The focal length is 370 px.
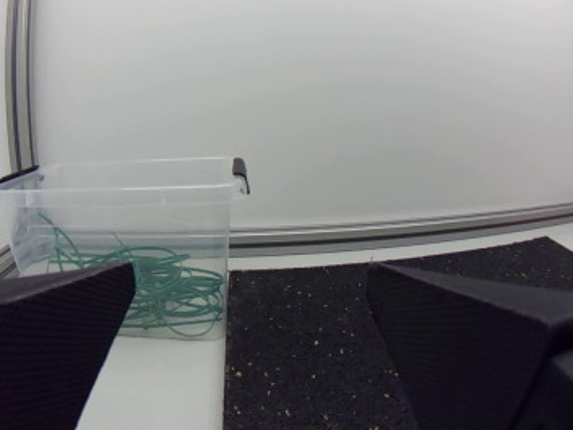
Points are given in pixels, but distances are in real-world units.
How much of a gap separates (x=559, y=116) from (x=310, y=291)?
0.732 m

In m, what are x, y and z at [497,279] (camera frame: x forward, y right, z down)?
(0.460, 0.301, 0.098)

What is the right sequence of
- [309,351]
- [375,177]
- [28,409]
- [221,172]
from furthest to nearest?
[375,177] > [221,172] > [309,351] > [28,409]

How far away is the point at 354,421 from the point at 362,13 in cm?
60.3

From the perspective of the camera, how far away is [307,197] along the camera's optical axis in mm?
649

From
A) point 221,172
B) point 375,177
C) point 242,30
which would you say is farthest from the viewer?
point 375,177

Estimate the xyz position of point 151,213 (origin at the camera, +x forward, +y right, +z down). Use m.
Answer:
(0.316, -0.121, 0.000)

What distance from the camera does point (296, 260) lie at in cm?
59.5

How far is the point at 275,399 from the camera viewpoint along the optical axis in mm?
282

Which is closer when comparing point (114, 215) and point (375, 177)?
point (114, 215)

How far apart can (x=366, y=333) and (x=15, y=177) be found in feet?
1.447

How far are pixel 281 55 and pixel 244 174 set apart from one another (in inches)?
12.27

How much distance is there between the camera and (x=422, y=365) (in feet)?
0.260

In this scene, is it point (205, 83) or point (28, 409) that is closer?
point (28, 409)

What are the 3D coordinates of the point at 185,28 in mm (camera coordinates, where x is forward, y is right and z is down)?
(535, -163, -307)

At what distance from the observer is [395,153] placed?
64.8 centimetres

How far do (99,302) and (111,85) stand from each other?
0.578 metres

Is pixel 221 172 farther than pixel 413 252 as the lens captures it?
No

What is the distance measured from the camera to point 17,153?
50.5cm

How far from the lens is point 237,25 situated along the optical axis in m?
0.546

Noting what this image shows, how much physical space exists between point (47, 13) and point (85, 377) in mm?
682

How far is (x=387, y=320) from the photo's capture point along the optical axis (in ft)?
0.325

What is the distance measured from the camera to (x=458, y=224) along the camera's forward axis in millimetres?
659
